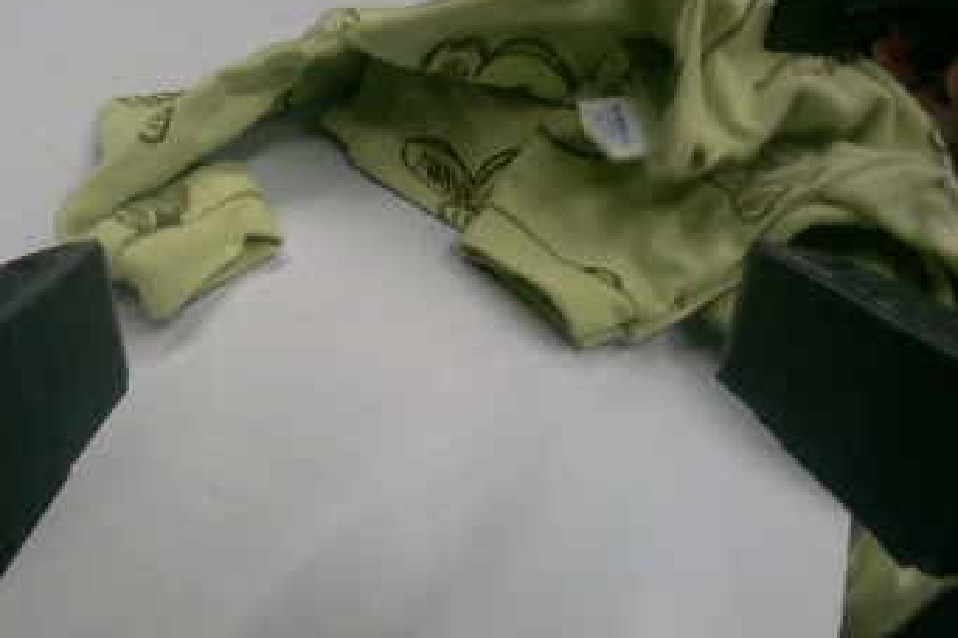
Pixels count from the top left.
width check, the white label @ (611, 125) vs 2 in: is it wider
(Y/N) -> N.
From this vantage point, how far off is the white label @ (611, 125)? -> Roughly 21.6 cm from the viewpoint.
